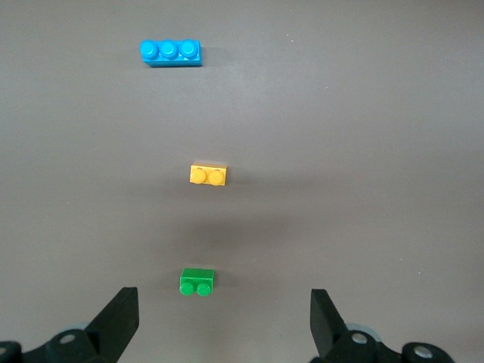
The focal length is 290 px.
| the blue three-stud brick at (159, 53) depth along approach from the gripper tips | 13.1 in |
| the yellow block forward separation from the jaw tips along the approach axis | 14.3 in |
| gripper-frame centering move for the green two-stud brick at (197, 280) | 3.1 in to the left, 6.1 in down |
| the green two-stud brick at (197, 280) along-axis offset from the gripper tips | 15.2 in |
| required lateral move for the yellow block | left |
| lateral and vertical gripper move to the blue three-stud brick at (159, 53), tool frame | 5.1 in to the left, 9.8 in up |
